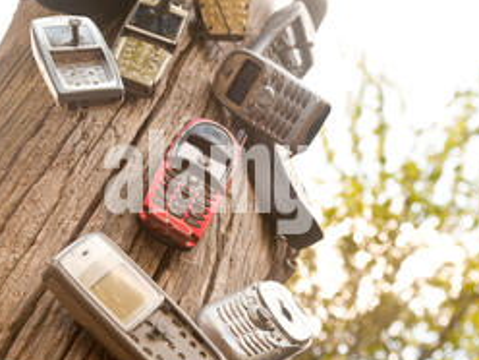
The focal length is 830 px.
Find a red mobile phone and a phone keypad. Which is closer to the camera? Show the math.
Red mobile phone: pixel (190, 182), depth: about 56.9 cm
Phone keypad: pixel (178, 351), depth: about 48.4 cm
Depths: 48.4 < 56.9
Answer: phone keypad
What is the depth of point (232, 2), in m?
0.73
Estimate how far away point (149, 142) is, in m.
0.60
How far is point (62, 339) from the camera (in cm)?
47.4
